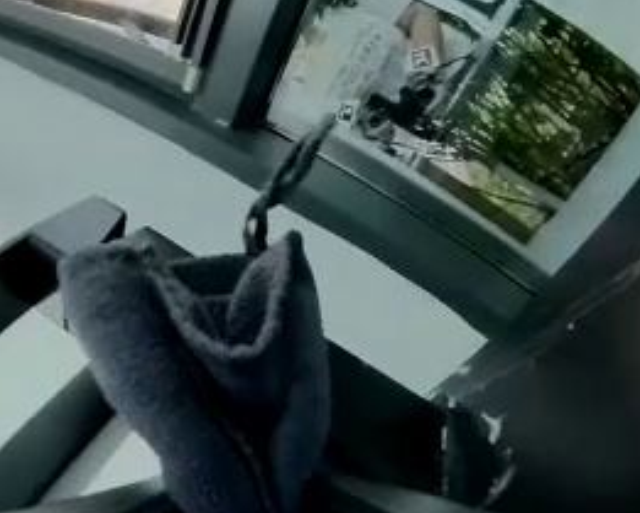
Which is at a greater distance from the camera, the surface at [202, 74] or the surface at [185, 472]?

The surface at [202, 74]

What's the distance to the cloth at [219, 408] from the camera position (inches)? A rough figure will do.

3 inches

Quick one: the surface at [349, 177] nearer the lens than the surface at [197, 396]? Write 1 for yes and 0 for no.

0

